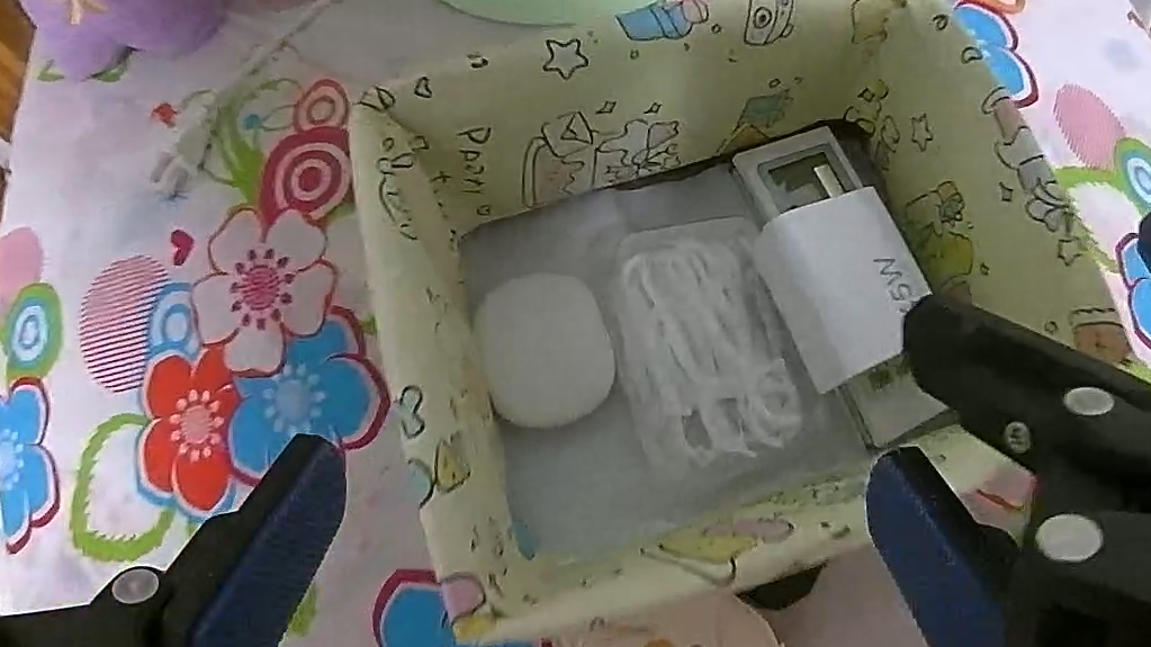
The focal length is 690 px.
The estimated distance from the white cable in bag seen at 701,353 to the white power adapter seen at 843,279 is 2 inches.
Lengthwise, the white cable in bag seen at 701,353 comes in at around 3 inches.
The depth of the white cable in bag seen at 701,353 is 9 inches.
